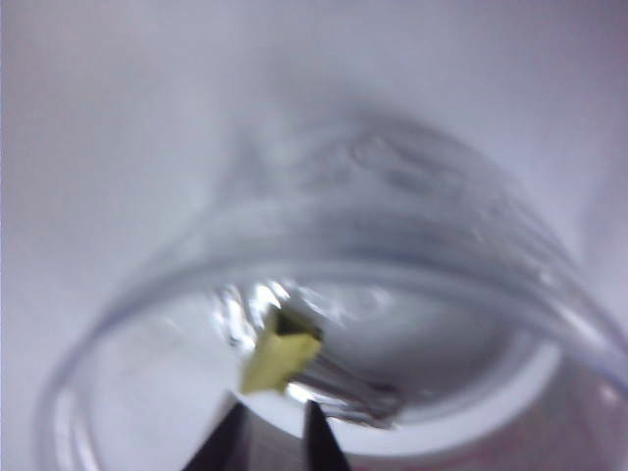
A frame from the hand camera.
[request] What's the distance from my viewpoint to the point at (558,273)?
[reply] 113 mm
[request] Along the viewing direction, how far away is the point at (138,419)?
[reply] 166 mm
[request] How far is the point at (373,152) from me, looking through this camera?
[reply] 108 mm
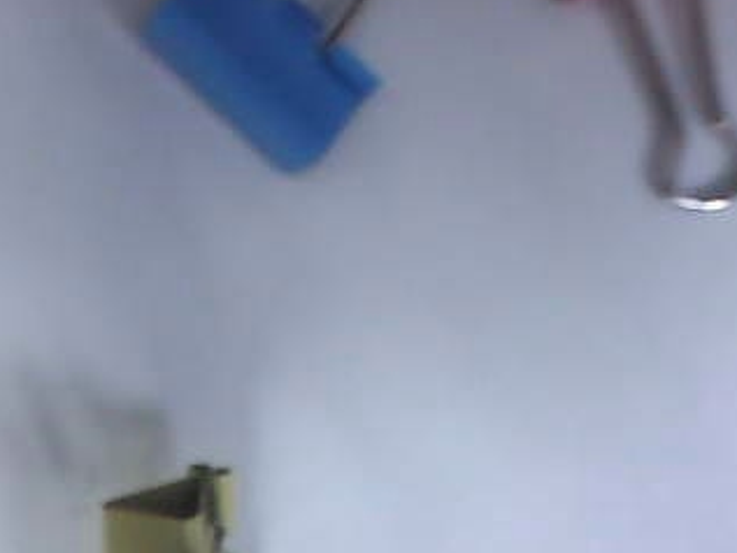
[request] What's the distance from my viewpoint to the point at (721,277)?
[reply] 147 mm
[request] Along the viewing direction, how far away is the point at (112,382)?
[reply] 127 mm
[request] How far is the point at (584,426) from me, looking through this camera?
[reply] 144 mm
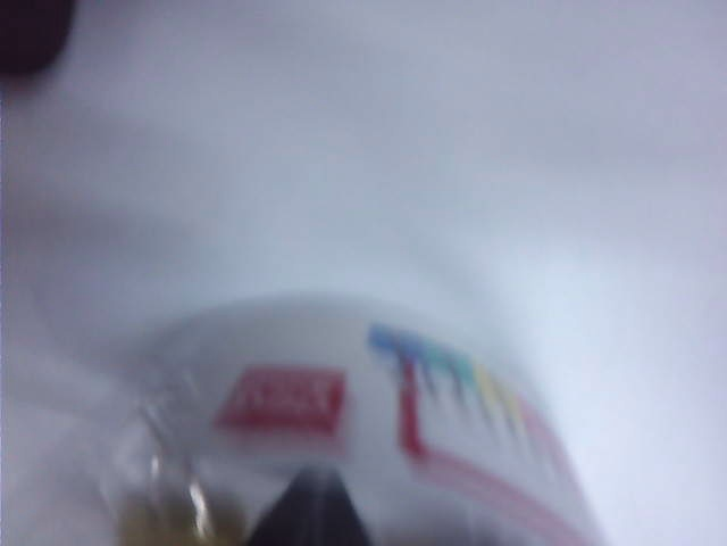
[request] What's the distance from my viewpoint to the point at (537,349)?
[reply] 88 mm
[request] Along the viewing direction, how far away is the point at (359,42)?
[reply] 74 mm
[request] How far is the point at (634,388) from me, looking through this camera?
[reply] 90 mm
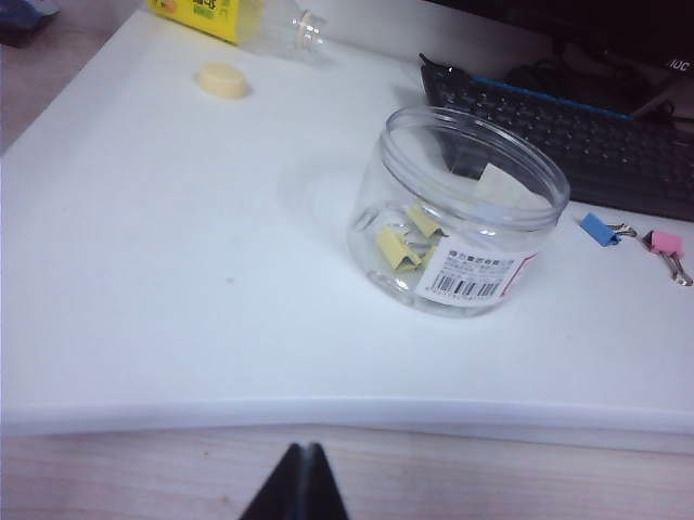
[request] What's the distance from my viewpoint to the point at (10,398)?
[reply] 161 mm
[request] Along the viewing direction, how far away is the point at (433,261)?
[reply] 234 mm
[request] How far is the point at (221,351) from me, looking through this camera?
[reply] 198 mm
